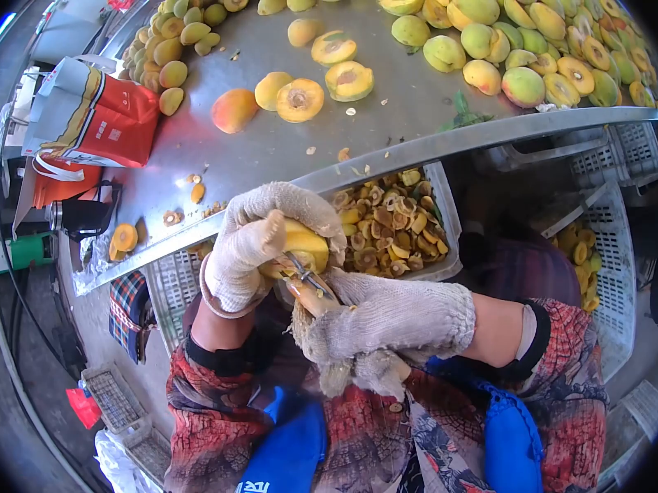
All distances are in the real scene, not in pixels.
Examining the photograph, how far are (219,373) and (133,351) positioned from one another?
837mm

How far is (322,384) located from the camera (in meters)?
0.153

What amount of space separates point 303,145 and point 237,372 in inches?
11.54

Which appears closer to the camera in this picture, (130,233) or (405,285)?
(405,285)

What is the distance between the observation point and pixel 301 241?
0.162 m

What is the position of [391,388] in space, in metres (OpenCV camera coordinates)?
(0.041, 0.090, 0.139)

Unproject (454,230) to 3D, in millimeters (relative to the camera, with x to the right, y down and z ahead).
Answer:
(211, -26, 386)

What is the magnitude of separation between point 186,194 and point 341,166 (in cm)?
29.1

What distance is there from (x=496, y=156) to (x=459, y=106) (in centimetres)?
23.7

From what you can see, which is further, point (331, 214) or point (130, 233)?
point (130, 233)

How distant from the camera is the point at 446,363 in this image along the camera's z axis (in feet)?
0.760

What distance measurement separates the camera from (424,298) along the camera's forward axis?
0.513ft

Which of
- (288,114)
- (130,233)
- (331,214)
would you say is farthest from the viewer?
(130,233)

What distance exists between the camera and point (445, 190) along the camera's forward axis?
1.255 ft

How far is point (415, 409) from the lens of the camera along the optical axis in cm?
16.8

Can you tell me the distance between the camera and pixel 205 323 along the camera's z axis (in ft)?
0.657

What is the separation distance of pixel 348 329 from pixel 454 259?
32.6 cm

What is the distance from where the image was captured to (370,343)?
0.475 feet

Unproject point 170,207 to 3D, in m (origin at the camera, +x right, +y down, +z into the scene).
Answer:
(-0.294, -0.073, 0.398)

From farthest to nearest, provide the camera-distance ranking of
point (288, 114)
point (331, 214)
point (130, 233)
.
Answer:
point (130, 233), point (288, 114), point (331, 214)

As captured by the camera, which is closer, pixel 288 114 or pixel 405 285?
pixel 405 285

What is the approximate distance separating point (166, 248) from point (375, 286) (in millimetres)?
332

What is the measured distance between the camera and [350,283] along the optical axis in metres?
0.176
